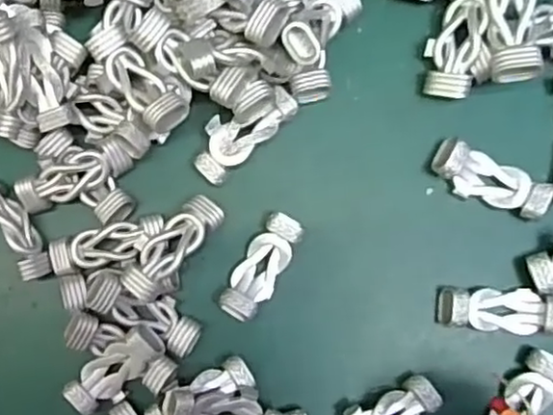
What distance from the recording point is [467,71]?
0.255m

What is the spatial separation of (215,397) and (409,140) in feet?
0.397

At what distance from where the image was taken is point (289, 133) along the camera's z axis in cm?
25.9

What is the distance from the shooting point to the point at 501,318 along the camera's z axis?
25.4 cm

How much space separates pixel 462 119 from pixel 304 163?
0.059 metres

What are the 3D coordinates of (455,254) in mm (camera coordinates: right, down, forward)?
(65, 19, 259)

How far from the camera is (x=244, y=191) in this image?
25.6 centimetres

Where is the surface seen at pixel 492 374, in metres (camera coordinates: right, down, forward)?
(0.078, 0.063, 0.256)

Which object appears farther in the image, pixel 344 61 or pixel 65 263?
pixel 344 61

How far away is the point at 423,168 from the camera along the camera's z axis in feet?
0.852

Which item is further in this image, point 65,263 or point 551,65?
point 551,65

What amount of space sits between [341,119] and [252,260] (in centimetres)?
6.3

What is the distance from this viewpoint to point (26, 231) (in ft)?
0.780

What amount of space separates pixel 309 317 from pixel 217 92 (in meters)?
0.092

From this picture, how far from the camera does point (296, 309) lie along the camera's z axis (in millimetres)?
253

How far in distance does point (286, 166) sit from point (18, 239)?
0.107 meters

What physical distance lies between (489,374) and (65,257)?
16.5cm

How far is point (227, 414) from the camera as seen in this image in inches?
9.32

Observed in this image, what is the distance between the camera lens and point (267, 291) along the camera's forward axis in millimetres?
248

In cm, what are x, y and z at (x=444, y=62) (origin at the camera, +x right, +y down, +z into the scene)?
(5.8, -5.2, 25.5)
